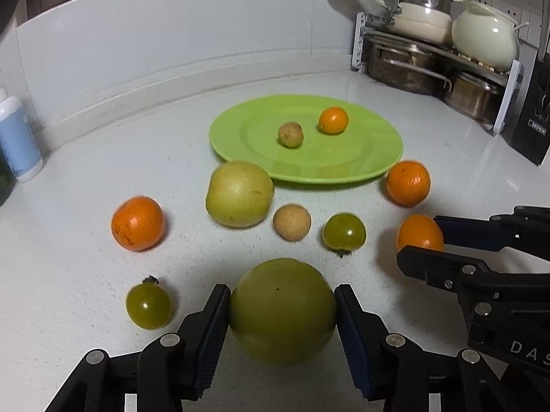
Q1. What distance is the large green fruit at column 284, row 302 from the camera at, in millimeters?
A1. about 94 mm

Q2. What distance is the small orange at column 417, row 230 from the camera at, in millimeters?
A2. about 143 mm

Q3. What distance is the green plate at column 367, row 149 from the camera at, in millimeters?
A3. about 274 mm

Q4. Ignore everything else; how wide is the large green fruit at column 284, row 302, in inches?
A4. about 1.7 in

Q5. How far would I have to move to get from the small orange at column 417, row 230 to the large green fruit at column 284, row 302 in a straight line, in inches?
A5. about 3.8 in

